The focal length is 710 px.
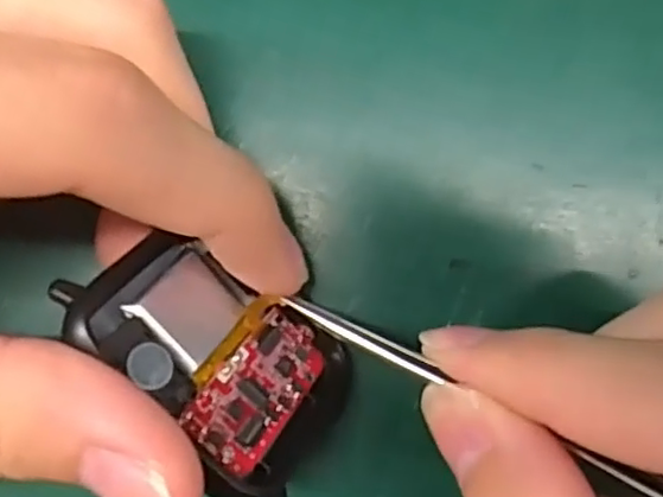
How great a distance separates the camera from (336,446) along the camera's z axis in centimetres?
14.1

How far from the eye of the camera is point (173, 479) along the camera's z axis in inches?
4.00

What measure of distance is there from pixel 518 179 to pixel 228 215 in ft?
0.730

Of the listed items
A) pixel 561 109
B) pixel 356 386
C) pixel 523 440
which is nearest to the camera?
pixel 523 440

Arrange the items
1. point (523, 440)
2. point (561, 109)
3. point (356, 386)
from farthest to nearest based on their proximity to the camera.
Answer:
1. point (561, 109)
2. point (356, 386)
3. point (523, 440)

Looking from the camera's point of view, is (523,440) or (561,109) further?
(561,109)

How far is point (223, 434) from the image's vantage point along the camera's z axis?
0.118m

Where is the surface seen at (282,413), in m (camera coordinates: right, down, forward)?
(-0.008, 0.028, 0.126)

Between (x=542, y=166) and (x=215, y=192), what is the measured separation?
0.746ft

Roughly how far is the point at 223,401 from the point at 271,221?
0.030 metres

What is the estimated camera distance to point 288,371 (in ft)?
0.427

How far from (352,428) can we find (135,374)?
0.048 metres

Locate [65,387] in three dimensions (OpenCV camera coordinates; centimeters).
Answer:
(-3.4, 1.8, 10.1)

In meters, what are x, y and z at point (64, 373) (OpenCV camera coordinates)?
(-0.035, 0.016, 0.101)

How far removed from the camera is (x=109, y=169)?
9.5 cm

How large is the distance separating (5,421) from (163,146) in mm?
41

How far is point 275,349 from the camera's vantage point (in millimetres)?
131

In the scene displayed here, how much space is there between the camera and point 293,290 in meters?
0.130

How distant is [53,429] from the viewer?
101 mm

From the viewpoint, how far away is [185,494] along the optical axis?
0.103m
